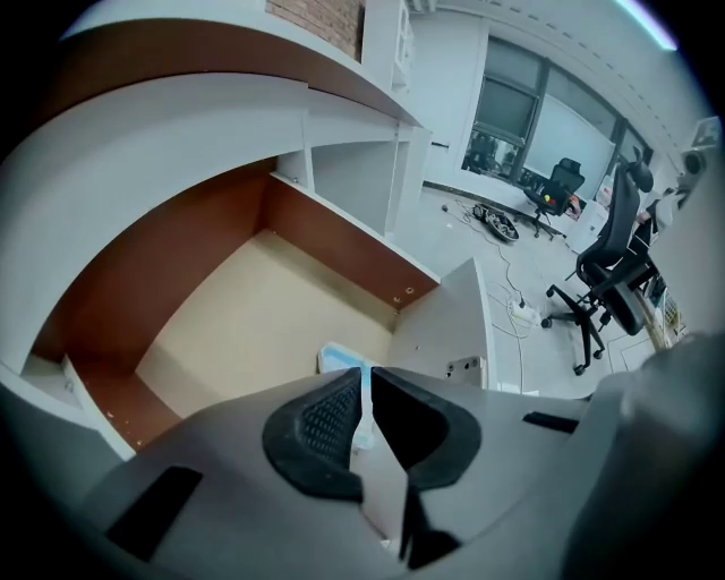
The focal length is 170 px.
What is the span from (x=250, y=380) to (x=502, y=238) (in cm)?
198.1

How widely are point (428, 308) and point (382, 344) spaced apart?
0.302 ft

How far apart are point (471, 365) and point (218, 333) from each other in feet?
0.878

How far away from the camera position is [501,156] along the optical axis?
1.782 metres

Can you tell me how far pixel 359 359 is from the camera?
8.57 inches

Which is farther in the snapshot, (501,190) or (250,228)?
(501,190)

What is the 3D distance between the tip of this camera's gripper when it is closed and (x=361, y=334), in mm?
146

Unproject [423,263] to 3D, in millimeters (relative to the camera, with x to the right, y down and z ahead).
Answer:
(361, -155, 1033)

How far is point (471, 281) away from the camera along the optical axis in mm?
169

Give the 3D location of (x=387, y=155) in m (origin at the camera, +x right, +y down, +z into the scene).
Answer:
(0.084, -0.489, 0.538)

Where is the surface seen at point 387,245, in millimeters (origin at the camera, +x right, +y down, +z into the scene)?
(29, -56, 217)

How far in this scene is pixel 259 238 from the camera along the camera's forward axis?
24.8cm

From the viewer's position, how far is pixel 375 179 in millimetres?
619

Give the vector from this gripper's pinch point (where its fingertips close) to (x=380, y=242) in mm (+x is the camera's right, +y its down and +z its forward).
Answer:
(11, -112, 106)

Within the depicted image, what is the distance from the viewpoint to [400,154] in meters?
0.726

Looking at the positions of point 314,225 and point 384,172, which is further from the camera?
point 384,172

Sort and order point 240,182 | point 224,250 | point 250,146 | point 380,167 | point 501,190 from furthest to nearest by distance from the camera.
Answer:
point 501,190
point 380,167
point 224,250
point 240,182
point 250,146

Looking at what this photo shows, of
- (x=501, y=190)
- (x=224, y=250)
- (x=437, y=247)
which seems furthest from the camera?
(x=501, y=190)

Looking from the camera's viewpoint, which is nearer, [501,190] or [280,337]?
[280,337]

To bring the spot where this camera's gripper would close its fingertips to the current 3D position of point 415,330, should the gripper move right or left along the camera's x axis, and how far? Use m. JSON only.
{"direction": "right", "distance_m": 0.058}

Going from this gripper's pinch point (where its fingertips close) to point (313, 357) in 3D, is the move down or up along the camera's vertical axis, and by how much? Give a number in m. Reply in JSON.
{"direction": "down", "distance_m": 0.038}

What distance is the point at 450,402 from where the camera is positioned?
0.061m

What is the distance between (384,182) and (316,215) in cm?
53.4

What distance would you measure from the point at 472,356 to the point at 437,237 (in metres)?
1.340

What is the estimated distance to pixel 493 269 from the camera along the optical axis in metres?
1.061

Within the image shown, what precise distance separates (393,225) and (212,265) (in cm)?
102.7

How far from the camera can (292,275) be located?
0.253 metres
